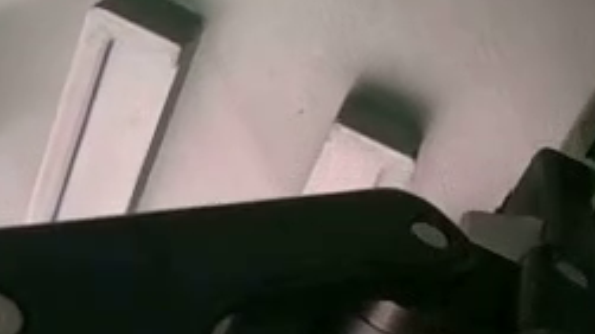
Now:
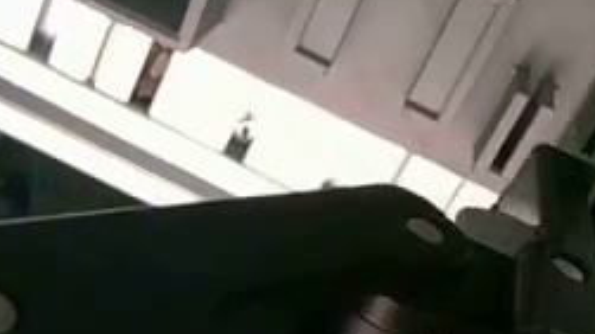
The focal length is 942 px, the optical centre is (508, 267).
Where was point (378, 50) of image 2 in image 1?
hidden
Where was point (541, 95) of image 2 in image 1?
hidden
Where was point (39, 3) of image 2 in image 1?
out of view
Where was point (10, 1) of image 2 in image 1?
out of view
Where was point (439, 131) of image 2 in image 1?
out of view
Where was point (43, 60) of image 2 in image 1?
out of view
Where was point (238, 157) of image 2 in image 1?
out of view
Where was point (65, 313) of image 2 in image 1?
on the gripper
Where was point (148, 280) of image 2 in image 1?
on the gripper
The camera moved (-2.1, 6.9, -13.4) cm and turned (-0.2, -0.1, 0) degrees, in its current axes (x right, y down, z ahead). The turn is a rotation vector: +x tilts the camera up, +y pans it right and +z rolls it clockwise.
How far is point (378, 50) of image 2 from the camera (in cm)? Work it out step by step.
Match in image 1: hidden, so can't triangulate
Estimated depth ≈ 33.7 cm
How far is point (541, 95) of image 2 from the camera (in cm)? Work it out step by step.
Match in image 1: hidden, so can't triangulate
Estimated depth ≈ 33.8 cm
